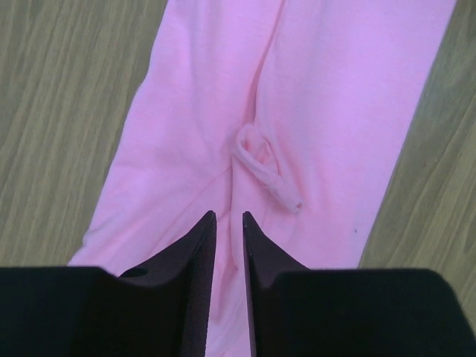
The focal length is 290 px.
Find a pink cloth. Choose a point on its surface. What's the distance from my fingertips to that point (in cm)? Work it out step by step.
Where the fingertips would meet: at (228, 214), depth ≈ 14.9 cm
Pink cloth: at (273, 107), depth ≈ 22.2 cm
Ahead = object depth - fingertip depth = 22.2 - 14.9 = 7.3 cm
Right of the fingertips ≈ 3.1 cm
Down from the fingertips ≈ -7.3 cm
Distance = sqrt(ahead^2 + right^2 + down^2) = sqrt(7.3^2 + 3.1^2 + (-7.3)^2) = 10.8 cm
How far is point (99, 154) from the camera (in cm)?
22.6
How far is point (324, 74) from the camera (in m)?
0.218
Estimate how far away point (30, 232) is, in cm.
23.2
